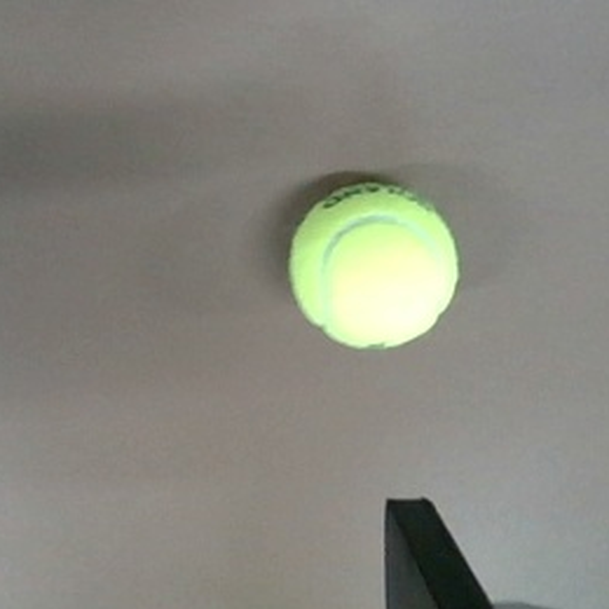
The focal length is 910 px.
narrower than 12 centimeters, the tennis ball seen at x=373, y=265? Yes.
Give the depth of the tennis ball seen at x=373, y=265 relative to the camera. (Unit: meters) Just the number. 0.348
